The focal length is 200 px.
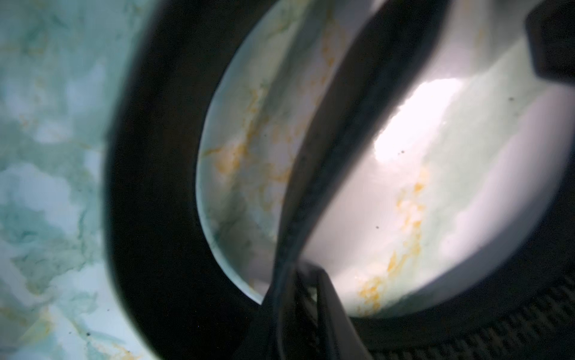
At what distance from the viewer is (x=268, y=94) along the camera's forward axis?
0.061 metres

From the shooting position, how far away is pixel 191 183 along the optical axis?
2.96 inches

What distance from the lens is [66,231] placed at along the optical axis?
9.1cm

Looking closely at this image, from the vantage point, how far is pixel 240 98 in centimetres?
6.2

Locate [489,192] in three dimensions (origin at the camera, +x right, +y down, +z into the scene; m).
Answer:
(0.068, 0.008, 0.071)

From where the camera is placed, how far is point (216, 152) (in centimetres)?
7.0

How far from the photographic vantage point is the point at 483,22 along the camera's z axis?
0.167ft

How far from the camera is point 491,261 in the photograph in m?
0.085

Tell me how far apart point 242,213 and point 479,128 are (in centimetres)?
8.5

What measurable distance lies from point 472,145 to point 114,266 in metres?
0.158

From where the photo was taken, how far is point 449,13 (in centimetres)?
5.1

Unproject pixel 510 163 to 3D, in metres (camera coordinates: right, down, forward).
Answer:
(0.070, -0.002, 0.066)

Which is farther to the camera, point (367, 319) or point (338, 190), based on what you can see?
point (367, 319)

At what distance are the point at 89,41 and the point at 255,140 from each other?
5.4cm

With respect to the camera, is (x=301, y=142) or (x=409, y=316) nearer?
(x=301, y=142)

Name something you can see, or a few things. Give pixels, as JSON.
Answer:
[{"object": "strap", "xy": [357, 109]}]

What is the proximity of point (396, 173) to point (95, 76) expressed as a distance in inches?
3.97

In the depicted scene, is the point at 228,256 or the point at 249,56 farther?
the point at 228,256
